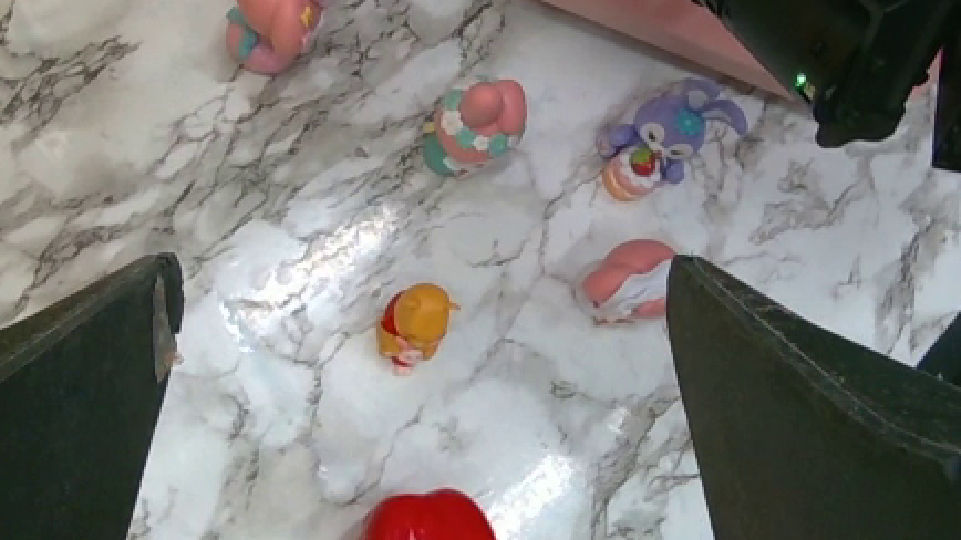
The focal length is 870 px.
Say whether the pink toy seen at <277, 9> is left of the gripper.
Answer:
yes
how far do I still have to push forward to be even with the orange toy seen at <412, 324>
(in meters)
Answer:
0.103
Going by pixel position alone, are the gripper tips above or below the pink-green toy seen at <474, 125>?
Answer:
below
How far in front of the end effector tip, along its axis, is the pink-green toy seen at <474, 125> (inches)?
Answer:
7.2
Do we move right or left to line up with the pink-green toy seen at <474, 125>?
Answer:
right
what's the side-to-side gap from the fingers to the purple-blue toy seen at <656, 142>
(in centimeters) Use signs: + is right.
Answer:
+10.7
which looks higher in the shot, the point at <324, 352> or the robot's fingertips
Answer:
the robot's fingertips
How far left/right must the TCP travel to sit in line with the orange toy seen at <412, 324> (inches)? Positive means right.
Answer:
-0.5
